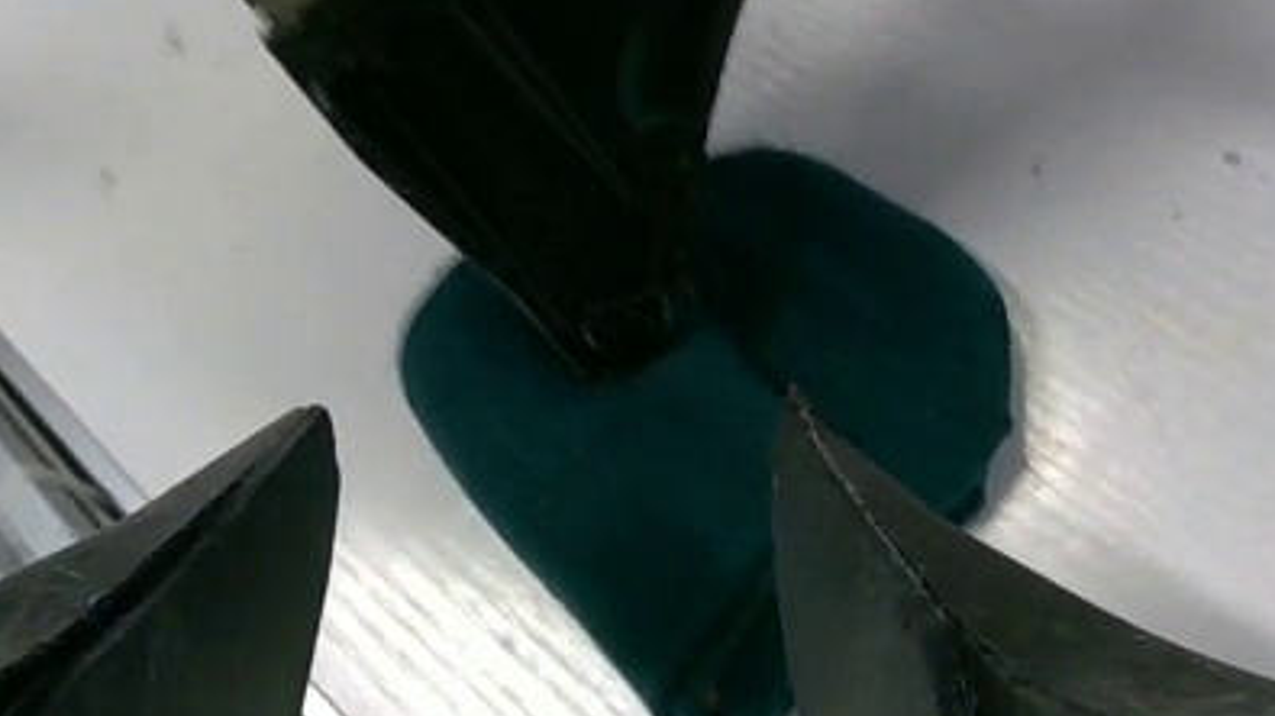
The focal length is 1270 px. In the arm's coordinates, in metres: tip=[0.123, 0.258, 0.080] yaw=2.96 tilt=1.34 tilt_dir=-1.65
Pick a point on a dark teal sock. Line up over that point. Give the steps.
Dark teal sock: pixel (624, 488)
Going straight down, the gripper lands at: (692, 541)
Error right in the picture ≈ -0.011 m
Error up in the picture ≈ 0.009 m
Picture right, in the arm's axes = (cos(yaw), sin(yaw)) = (cos(2.96), sin(2.96)) = (-0.984, 0.181)
Picture up, in the arm's axes = (-sin(yaw), cos(yaw)) = (-0.181, -0.984)
Move = error right · picture right + error up · picture up = -0.011 · (-0.984, 0.181) + 0.009 · (-0.181, -0.984) = (0.009, -0.011) m
New position = tip + move = (0.123, 0.258) + (0.009, -0.011) = (0.132, 0.247) m
Distance to move = √(0.009² + (-0.011)²) = 0.014 m
Already lined up (within 0.02 m)? 0.014 < 0.02, so yes
